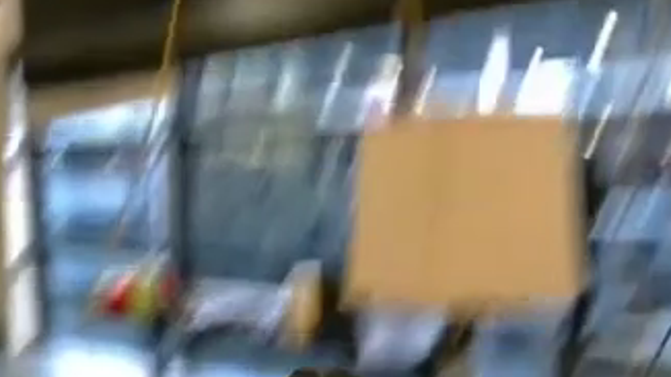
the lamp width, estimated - 23.6 cm.
